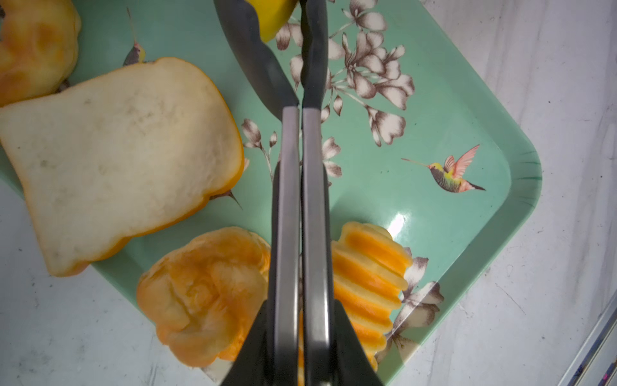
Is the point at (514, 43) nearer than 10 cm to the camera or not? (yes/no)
No
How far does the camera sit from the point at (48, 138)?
14.3 cm
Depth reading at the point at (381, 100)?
18.7 cm
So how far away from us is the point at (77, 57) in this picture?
15.7 cm
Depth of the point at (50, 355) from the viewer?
16.8 cm
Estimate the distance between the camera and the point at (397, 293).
15.4 cm
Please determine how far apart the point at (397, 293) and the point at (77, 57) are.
28.0 cm
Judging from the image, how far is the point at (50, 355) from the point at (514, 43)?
47.1 cm
